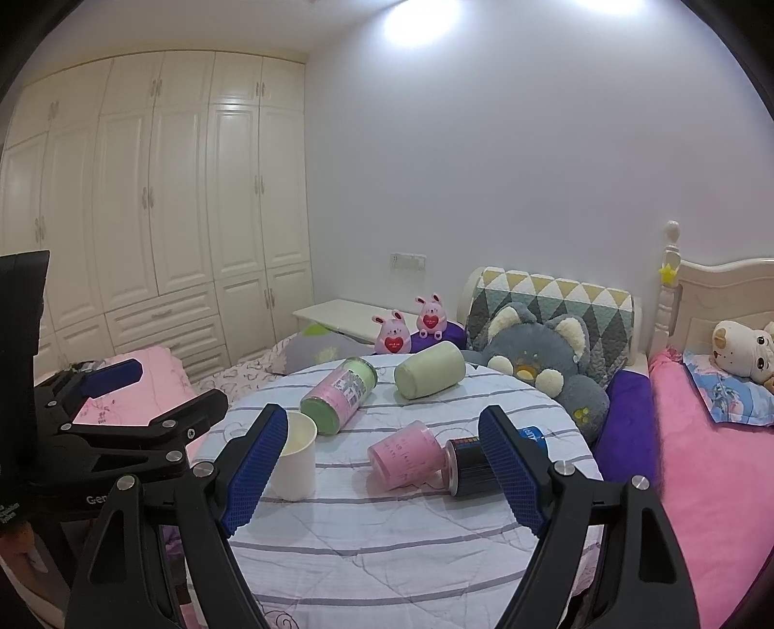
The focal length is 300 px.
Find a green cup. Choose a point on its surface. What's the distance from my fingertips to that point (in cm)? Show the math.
Where the fingertips would meet: pixel (384, 413), depth ≈ 12.9 cm
Green cup: pixel (431, 370), depth ≈ 47.0 cm
Ahead = object depth − fingertip depth = 47.0 − 12.9 = 34.1 cm
Right of the fingertips ≈ 7.8 cm
Down from the fingertips ≈ 2.6 cm
Straight-line distance = √(ahead² + right² + down²) = √(34.1² + 7.8² + 2.6²) = 35.1 cm
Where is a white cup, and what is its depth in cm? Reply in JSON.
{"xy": [295, 457], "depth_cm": 25.6}
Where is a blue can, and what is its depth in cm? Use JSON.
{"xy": [472, 467], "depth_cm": 26.7}
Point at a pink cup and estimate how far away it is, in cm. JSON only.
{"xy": [407, 457], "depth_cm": 29.3}
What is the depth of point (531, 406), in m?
0.43
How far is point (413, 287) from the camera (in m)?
1.65
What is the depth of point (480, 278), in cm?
119.3
